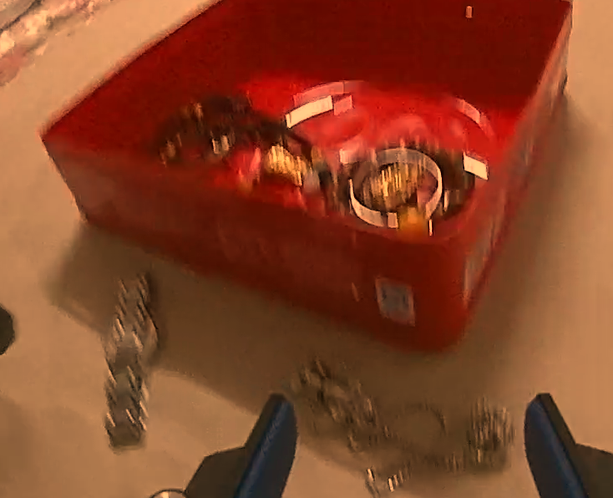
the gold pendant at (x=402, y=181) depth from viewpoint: 25.5 cm.
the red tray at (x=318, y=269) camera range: 19.5 cm.
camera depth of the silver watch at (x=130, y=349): 22.3 cm.
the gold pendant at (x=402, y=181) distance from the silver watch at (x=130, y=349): 15.5 cm.
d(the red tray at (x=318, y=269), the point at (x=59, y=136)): 19.2 cm.
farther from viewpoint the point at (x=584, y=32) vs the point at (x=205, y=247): The point at (x=584, y=32).
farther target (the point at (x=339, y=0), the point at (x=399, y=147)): The point at (x=339, y=0).
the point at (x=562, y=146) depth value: 26.6 cm.
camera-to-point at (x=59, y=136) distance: 27.8 cm.
